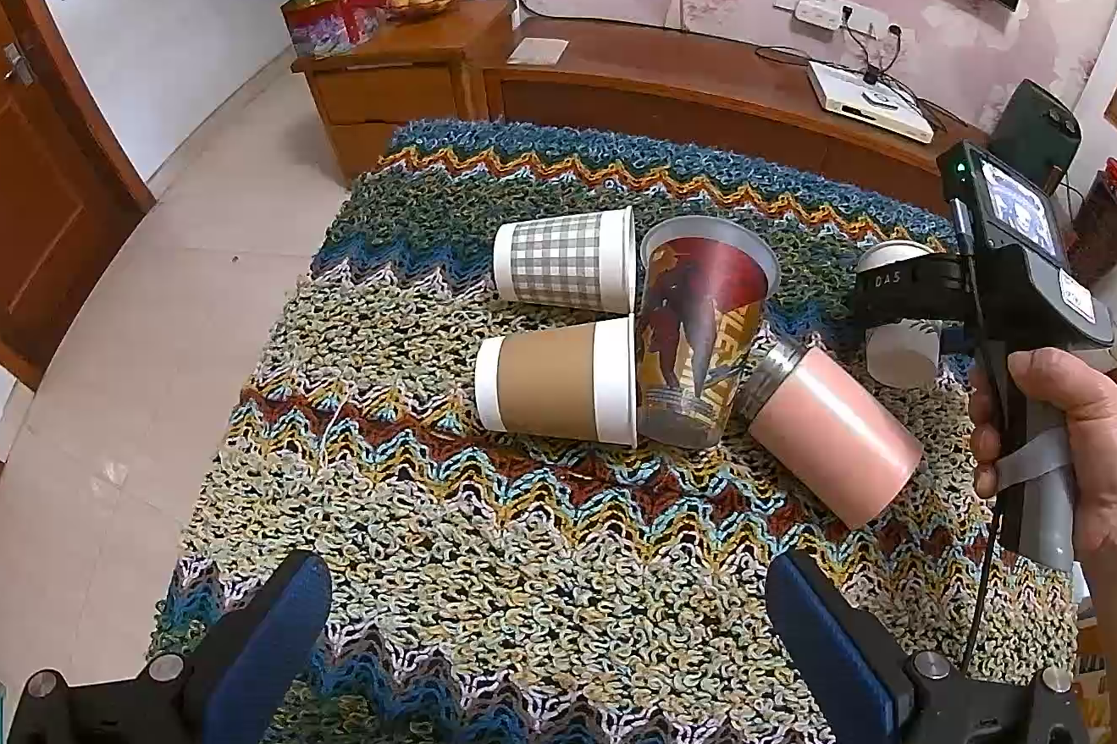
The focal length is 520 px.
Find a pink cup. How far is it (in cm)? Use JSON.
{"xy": [811, 415], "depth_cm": 24.4}
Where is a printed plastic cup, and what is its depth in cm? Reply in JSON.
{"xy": [712, 273], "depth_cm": 26.4}
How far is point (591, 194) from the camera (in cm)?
40.1
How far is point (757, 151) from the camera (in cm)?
110.1
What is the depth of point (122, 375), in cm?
117.1
